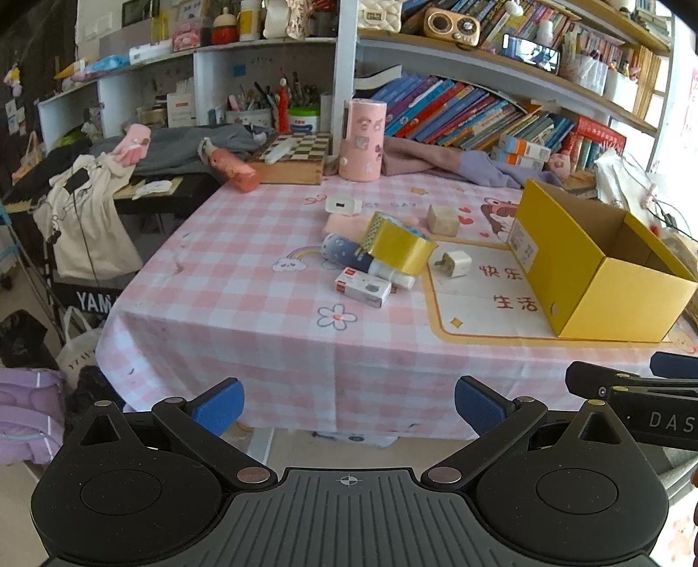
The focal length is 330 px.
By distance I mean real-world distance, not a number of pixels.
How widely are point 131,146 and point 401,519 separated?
0.85 m

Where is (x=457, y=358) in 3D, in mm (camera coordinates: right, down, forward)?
(101, 54, 296)

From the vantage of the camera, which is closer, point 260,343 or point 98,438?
point 98,438

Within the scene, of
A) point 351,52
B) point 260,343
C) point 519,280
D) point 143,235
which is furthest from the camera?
point 143,235

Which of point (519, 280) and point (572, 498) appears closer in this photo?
point (572, 498)

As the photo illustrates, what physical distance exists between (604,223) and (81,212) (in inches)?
39.61

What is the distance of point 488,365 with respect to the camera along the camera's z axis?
29.9 centimetres

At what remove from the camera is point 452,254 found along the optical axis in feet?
1.24

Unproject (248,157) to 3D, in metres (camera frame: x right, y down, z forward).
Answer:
(-0.195, -0.272, 0.557)

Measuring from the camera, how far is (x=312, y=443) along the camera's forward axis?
936mm

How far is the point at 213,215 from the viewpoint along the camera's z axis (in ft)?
1.54

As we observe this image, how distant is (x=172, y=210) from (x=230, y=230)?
7.57 inches

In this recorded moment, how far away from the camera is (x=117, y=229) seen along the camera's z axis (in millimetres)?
541

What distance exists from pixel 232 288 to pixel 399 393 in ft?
0.70

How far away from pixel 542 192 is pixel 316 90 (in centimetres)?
75.1

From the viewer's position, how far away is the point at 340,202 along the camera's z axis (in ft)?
1.46

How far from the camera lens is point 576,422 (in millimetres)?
70

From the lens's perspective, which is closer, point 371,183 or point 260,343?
point 260,343

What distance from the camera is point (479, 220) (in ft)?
1.71

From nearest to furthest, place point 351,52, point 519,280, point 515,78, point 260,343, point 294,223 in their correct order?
point 260,343 → point 519,280 → point 294,223 → point 351,52 → point 515,78

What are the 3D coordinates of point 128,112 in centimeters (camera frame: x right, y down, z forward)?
(-77.5, -65.9, 79.8)

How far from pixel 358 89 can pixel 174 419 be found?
2.762 feet

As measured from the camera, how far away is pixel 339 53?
1.847 ft
